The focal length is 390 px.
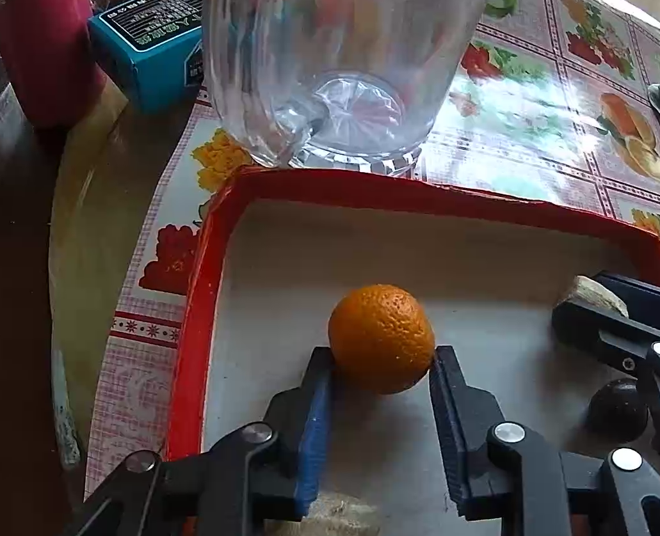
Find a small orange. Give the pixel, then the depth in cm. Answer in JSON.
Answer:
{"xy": [383, 337], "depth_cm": 10.5}

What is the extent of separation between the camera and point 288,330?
135 mm

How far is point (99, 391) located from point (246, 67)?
118 millimetres

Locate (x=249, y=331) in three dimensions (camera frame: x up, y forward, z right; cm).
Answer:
(-2.2, 13.1, -2.8)

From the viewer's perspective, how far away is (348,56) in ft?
0.40

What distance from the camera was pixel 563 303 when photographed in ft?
0.43

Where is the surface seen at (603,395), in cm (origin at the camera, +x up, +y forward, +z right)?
(-5.2, 12.1, 10.5)

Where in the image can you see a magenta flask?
(45, 24)

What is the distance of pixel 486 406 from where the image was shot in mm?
86

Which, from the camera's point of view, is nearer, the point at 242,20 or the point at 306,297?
the point at 242,20

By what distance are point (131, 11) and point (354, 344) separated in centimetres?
22.4

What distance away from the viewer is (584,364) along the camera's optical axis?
0.463ft

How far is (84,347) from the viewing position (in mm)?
132

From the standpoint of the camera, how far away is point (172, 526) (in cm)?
6.5

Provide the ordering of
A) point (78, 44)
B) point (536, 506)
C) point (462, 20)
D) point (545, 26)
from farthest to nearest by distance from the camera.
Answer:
point (545, 26)
point (78, 44)
point (462, 20)
point (536, 506)

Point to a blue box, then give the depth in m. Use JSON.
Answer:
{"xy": [150, 41], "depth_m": 0.160}

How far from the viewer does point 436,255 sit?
152mm

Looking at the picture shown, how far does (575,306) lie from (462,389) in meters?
0.07

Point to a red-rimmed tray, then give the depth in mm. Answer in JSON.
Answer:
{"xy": [433, 189], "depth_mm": 138}

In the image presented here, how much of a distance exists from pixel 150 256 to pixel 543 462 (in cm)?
14.9

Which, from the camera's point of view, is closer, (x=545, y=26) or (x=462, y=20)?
(x=462, y=20)
